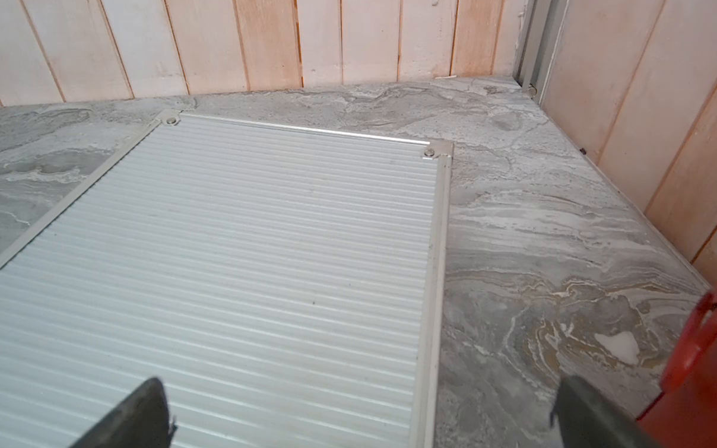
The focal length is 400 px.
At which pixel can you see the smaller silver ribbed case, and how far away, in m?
(219, 285), 0.184 m

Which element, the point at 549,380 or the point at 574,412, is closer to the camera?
the point at 574,412

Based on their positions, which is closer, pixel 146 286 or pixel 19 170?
pixel 146 286

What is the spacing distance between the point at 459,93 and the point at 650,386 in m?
0.319

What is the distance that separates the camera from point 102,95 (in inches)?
18.59

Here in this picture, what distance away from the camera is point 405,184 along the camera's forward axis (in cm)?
28.0

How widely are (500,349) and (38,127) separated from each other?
475mm

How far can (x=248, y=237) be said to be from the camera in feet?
0.675

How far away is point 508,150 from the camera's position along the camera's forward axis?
0.360 meters

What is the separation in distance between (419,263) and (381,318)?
1.64 inches

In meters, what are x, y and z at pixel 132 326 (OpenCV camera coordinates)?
(-0.092, 0.038, 0.169)

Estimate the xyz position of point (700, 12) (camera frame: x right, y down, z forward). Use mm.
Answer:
(266, -154, 288)

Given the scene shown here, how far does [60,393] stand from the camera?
0.502 feet

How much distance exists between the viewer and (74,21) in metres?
0.421

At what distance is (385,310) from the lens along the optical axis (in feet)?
0.693

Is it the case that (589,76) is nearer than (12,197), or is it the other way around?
(12,197)

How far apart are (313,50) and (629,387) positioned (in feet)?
1.343

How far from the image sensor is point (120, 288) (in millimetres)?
185
